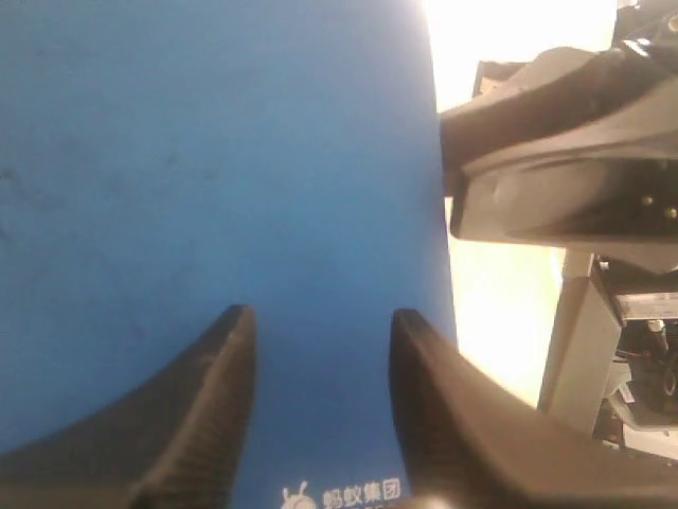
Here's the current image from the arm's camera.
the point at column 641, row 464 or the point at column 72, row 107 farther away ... the point at column 72, row 107
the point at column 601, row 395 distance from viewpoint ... 0.566 m
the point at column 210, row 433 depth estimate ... 0.077 m
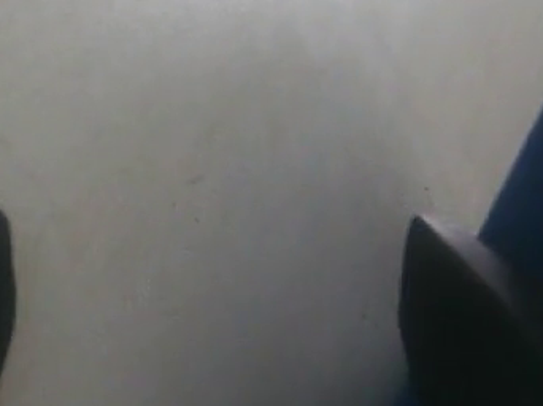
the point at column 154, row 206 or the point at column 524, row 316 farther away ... the point at column 154, row 206
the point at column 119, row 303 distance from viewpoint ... 0.157 m
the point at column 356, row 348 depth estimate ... 0.227 m
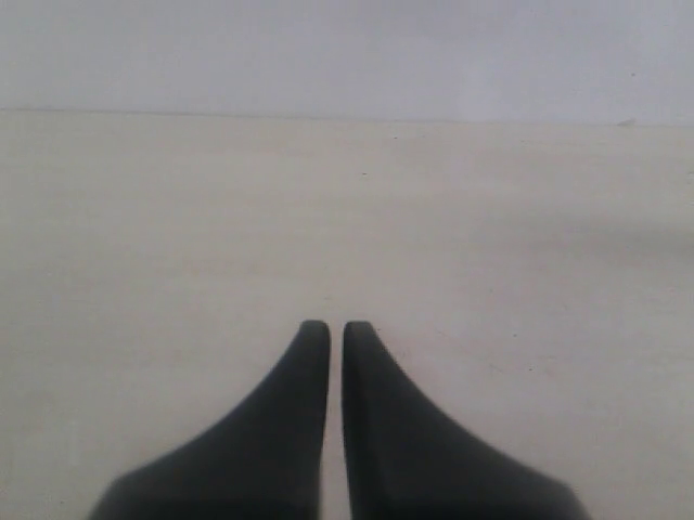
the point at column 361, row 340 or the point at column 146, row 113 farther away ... the point at column 146, row 113
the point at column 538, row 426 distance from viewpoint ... 0.314 m
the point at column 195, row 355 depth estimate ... 0.351 m
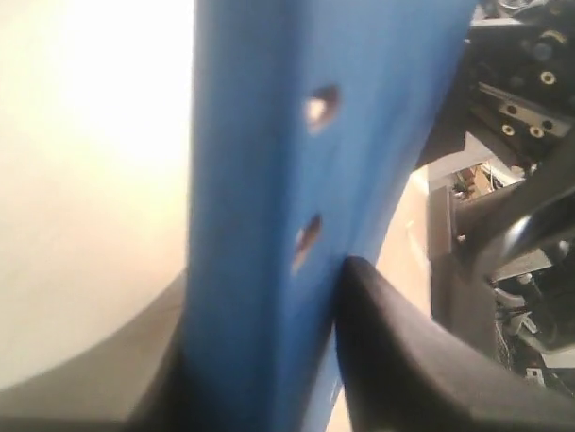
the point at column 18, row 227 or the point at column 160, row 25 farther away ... the point at column 160, row 25
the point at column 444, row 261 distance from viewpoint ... 0.506 m
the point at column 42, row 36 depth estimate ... 0.235 m
